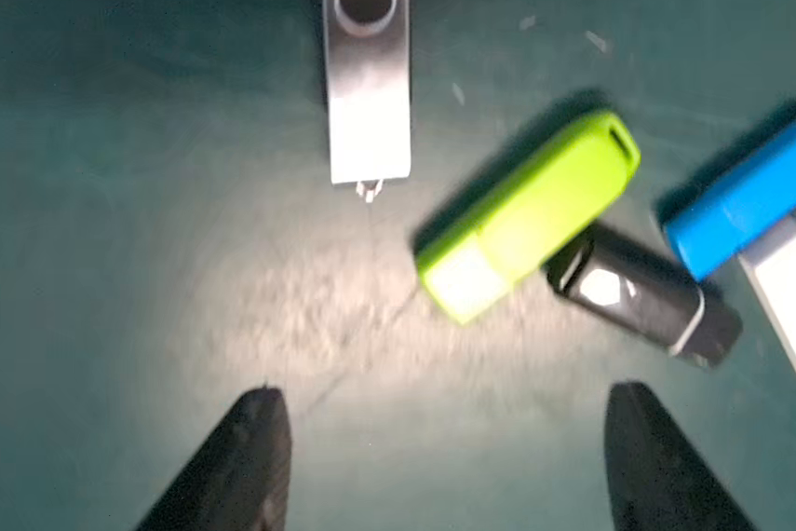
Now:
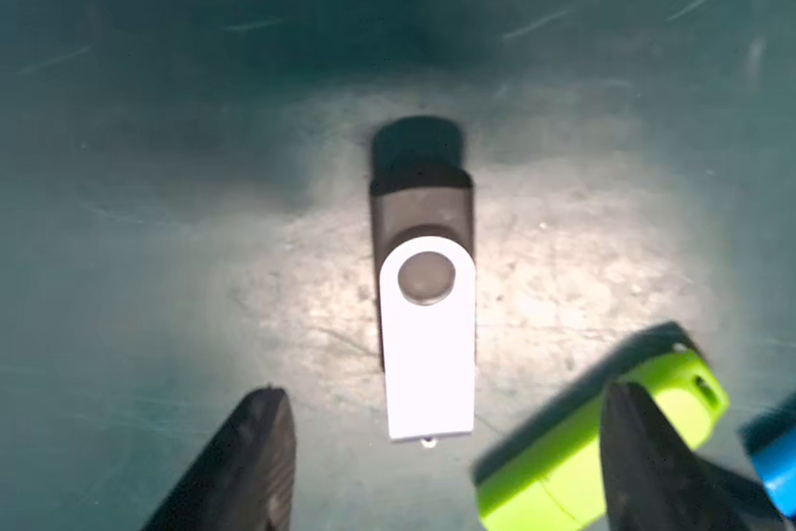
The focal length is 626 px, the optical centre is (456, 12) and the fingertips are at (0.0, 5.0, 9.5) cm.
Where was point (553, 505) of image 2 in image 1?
[485, 259]
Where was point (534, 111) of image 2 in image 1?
out of view
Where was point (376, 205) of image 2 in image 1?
out of view
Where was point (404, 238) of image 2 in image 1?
out of view
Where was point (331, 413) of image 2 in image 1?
[278, 165]
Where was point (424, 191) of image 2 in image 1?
out of view
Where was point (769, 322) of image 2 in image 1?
[673, 90]
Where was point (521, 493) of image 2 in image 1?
[456, 248]
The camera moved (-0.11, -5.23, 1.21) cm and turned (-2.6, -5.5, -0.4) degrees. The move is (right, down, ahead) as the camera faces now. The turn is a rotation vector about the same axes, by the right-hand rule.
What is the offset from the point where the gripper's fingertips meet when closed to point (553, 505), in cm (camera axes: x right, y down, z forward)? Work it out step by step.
Same point in image 1: (485, 259)
Lens distortion: small
With the camera's turn undone = (485, 259) rotated by (2.6, 5.5, 0.4) degrees = (543, 229)
Parallax in y = 229 - 505 = -276 px
Pixels from centre = 229 - 12 = 217 px
Depth = (focal length * move down - pixels from centre * move ahead) / parallax = (626 * (-5.23) - 217 * 1.21) / (-276) = (-3273.98 - 262.57) / (-276) = -3536.55 / (-276) = 12.8 cm
Right of the camera ≈ 2.0 cm
Down from the camera ≈ 9.4 cm
From the fingertips = (right, down, depth) - fingertips = (2.0, 9.4, 12.8) - (0.0, 5.0, 9.5) = (2.0, 4.4, 3.3) cm
Between the fingers? no
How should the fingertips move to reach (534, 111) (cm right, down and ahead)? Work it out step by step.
Same point in image 1: out of view, so can't triangulate
Estimated depth ≈ 11.8 cm
Right of the camera ≈ 1.5 cm
Down from the camera ≈ 1.7 cm
From the fingertips = (right, down, depth) - fingertips = (1.5, 1.7, 11.8) - (0.0, 5.0, 9.5) = (1.5, -3.3, 2.3) cm
Between the fingers? no
